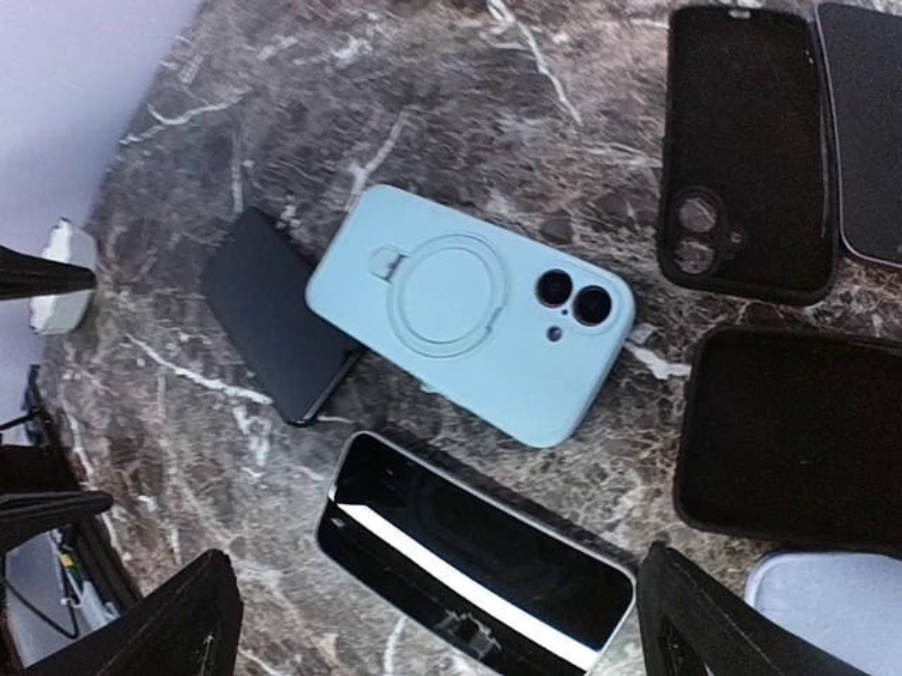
Is the blue case located at (430, 285) small enough across to fit a 3.7 in opening?
A. Yes
B. No
-> A
